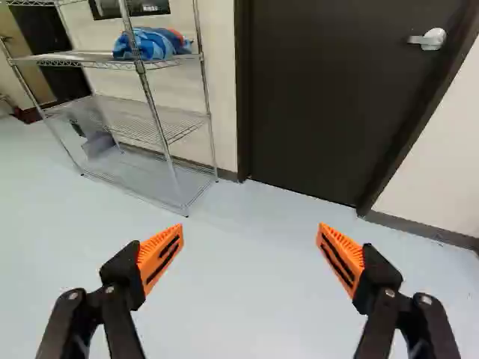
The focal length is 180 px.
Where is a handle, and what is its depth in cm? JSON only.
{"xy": [430, 39], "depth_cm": 63.0}
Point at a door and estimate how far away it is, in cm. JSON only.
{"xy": [322, 97], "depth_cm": 91.0}
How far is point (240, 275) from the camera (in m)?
0.912
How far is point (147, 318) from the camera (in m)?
0.768
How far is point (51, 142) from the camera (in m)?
1.950
